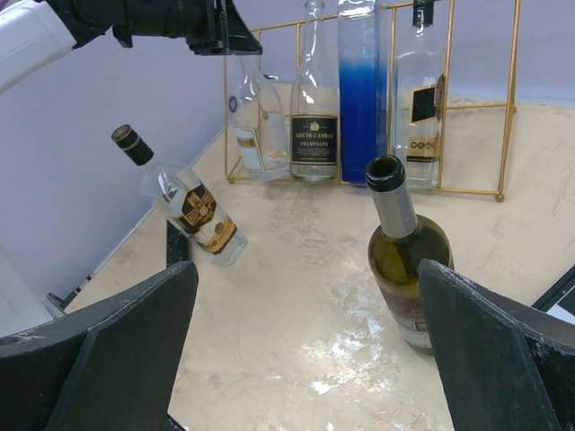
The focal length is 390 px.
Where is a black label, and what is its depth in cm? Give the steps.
Pixel: (313, 129)
Endpoints: (291, 140), (337, 140)
Apparent span = 337 - 291 = 46 px
True span ≈ 7.5 cm
Depth = focal length × true span / apparent span = 390 × 7.5 / 46 = 63.6 cm
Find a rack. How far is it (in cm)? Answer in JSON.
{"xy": [482, 105], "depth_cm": 67.6}
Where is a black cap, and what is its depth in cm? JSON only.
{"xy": [125, 136], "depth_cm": 48.7}
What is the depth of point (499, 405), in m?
0.08
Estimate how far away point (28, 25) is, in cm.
39.6
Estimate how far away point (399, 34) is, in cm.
57.7
